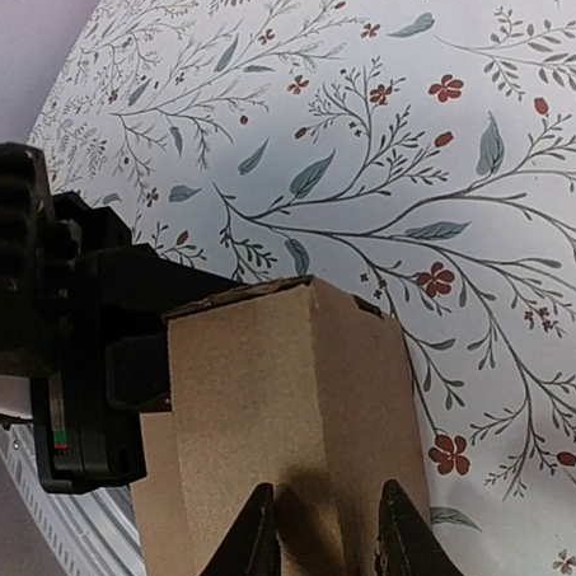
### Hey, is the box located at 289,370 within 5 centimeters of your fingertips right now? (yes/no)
yes

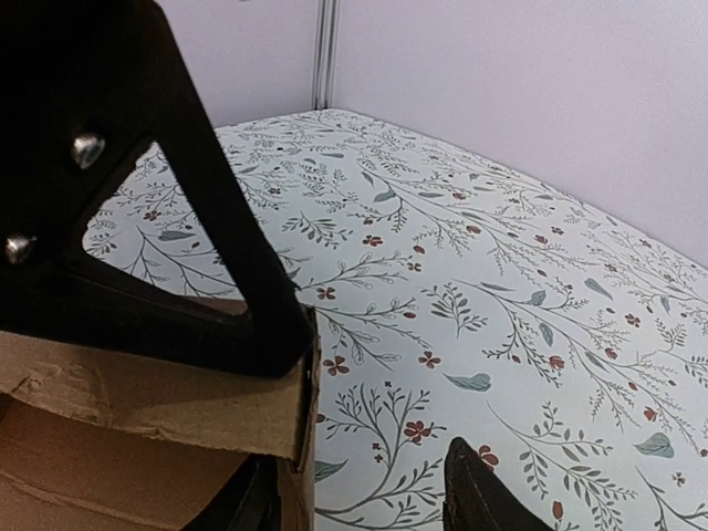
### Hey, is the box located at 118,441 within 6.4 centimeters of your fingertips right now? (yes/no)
no

